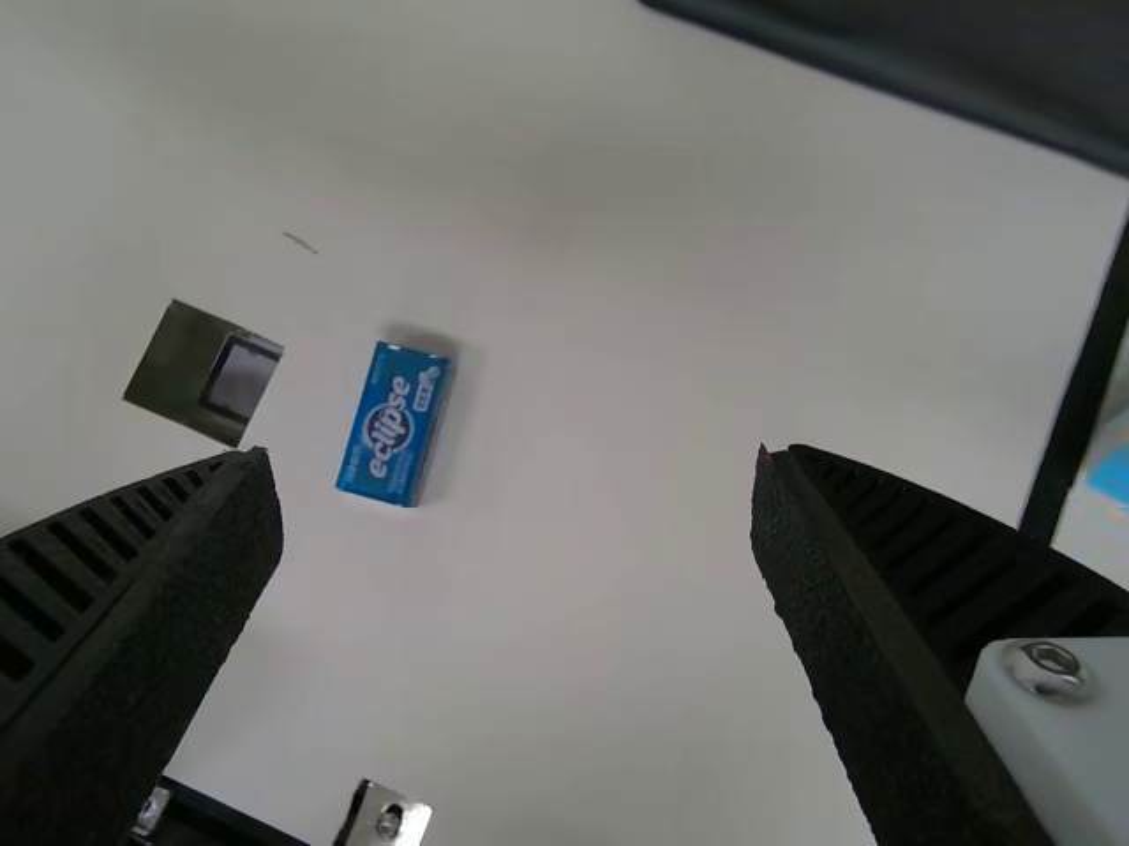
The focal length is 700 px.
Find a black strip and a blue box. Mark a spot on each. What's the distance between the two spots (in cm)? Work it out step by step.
Black strip: pixel (1084, 397), depth ≈ 35.5 cm
Blue box: pixel (394, 423), depth ≈ 34.2 cm
Gap in the image plane ≈ 35.4 cm
Depth gap = 35.5 − 34.2 = 1.3 cm
Total distance = √(gap in the image plane² + depth gap²) = √(35.4² + 1.3²) = 35.4 cm
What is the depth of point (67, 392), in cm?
37.4
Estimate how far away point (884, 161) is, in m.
0.375
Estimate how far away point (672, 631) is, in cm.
34.7
